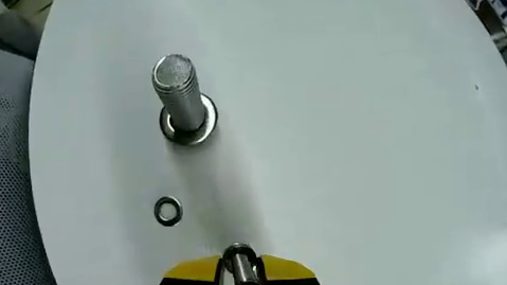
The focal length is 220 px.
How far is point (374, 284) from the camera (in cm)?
12.9
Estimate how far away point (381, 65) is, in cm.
17.0
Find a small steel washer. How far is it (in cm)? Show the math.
Position in the image: (167, 200)
Edges: (168, 196), (168, 226)
Span in the image = 226 - 196 = 30 px
Actual span: about 2.0 cm
Depth = focal length * actual span / span in the image = 220 * 2.0 / 30 = 14.7 cm
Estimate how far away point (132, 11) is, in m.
0.18
